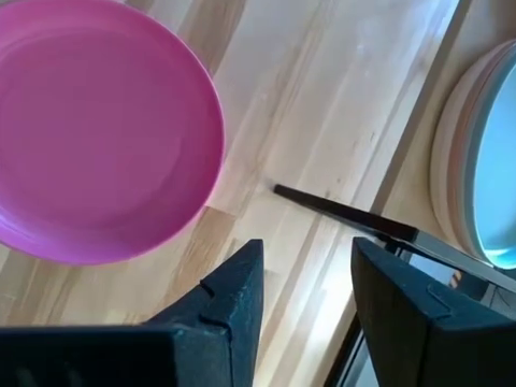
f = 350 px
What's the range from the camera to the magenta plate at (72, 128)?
27.6 cm
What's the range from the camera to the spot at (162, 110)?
30.3 cm
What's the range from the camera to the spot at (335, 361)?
48.9 cm
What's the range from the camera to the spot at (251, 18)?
32.7 cm
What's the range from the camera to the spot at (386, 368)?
7.9 cm
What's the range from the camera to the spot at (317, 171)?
40.3 cm
